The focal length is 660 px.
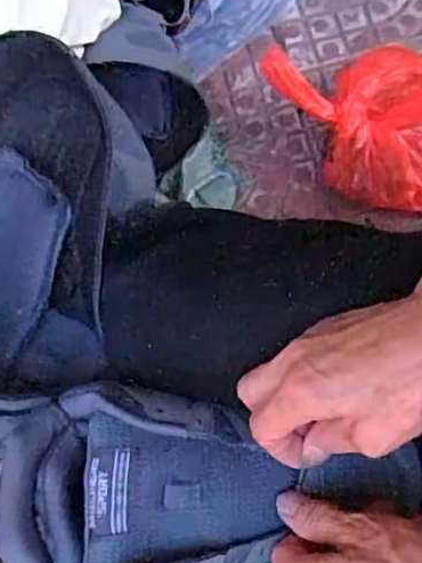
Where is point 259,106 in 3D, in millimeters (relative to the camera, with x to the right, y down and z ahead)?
(65, -229, 893)

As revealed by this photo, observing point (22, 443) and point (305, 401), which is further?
point (22, 443)

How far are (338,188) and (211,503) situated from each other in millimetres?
550

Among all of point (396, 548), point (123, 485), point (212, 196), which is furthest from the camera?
point (212, 196)

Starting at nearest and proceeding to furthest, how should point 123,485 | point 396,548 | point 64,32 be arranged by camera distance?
point 396,548
point 123,485
point 64,32

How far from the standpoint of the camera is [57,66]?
404 mm

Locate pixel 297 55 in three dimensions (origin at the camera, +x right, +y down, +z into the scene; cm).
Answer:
(11.6, -30.0, 90.9)

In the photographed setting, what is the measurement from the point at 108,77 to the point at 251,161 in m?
0.20

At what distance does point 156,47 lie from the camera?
0.79m

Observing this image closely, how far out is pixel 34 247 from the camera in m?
0.43

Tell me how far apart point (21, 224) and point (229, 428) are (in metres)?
0.19

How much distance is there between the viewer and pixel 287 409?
0.993 feet

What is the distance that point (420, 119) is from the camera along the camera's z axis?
0.78m

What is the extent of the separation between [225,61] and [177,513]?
0.72 metres

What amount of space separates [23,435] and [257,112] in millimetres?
644

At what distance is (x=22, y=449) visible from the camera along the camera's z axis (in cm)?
34.2

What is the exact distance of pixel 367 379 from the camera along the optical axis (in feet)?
0.94

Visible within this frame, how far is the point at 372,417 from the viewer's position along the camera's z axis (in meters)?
0.29

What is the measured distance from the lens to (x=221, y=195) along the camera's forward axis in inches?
32.41

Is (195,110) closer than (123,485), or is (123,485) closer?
(123,485)

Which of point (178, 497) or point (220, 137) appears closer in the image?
point (178, 497)

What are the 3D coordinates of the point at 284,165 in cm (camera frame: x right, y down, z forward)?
(9.4, -14.6, 84.8)

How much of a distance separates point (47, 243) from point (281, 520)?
0.22 metres
